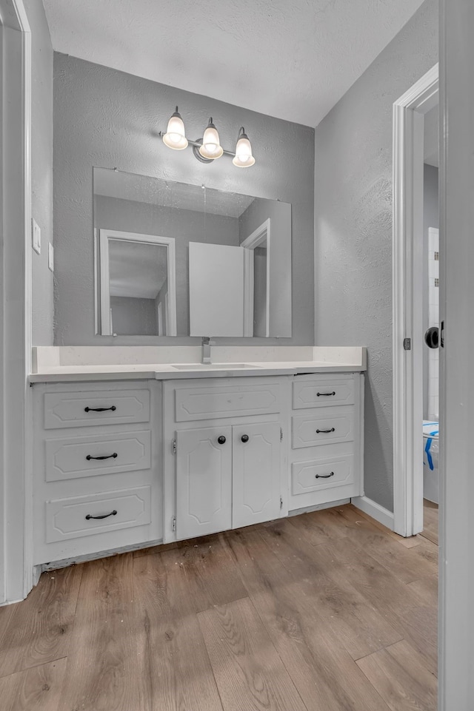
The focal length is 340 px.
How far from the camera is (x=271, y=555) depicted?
1511 mm

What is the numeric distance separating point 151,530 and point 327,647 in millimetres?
798

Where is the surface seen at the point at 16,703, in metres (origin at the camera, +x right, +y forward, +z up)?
(-0.57, 0.88, -0.90)

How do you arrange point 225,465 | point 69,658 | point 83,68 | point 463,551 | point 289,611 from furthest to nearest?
point 83,68
point 225,465
point 289,611
point 69,658
point 463,551

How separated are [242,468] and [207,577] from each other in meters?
0.46

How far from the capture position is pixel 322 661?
991mm

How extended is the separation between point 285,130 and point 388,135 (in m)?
0.85

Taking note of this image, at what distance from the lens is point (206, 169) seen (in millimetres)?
2129

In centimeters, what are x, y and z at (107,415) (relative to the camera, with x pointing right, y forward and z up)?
(-54, 141, -25)

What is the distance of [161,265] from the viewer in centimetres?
202

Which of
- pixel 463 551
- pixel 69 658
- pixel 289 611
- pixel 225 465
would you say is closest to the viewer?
pixel 463 551

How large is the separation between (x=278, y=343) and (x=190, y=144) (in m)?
1.35

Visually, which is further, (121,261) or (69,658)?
(121,261)

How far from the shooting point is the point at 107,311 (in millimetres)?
1915

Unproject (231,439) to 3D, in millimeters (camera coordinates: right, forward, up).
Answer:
(-26, 1583, -394)

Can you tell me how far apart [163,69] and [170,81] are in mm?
89

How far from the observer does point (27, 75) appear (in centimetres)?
126

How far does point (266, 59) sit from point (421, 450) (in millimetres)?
2232

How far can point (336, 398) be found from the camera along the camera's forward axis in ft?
6.10

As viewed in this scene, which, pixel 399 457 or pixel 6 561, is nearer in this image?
pixel 6 561

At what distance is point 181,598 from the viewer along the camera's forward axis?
1.25 meters

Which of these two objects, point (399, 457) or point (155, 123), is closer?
point (399, 457)

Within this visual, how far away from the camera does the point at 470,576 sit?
1.66 feet
